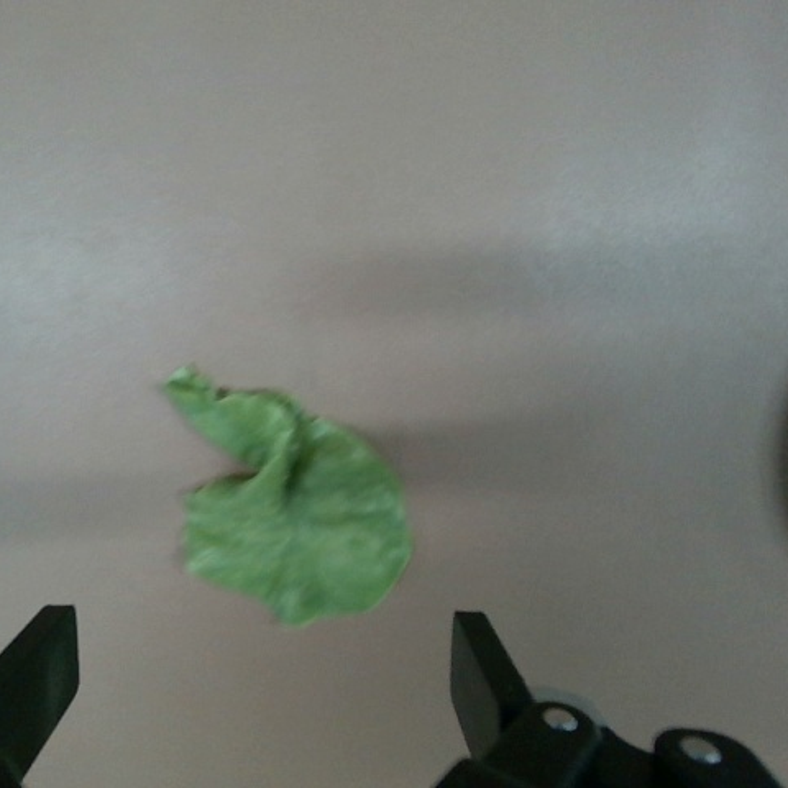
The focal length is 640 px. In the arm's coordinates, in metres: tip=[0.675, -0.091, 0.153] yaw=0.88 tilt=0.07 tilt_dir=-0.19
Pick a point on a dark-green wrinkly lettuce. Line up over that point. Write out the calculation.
Dark-green wrinkly lettuce: pixel (306, 534)
Going straight down, the gripper lands at: (273, 480)
Gap right in the image ~ 0.016 m
Gap up in the image ~ -0.030 m
Image right, in the arm's axes = (cos(yaw), sin(yaw)) = (cos(0.88), sin(0.88)) = (0.637, 0.771)
Image up, in the arm's axes = (-sin(yaw), cos(yaw)) = (-0.771, 0.637)
Move = gap right * image right + gap up * image up = 0.016 * (0.637, 0.771) + (-0.030) * (-0.771, 0.637) = (0.033, -0.007) m
Target = tip + move = (0.675, -0.091) + (0.033, -0.007) = (0.708, -0.098) m
Length of the move = sqrt(0.033**2 + (-0.007)**2) = 0.034 m
Lined up already (within 0.02 m)? 0.034 >= 0.02, so no
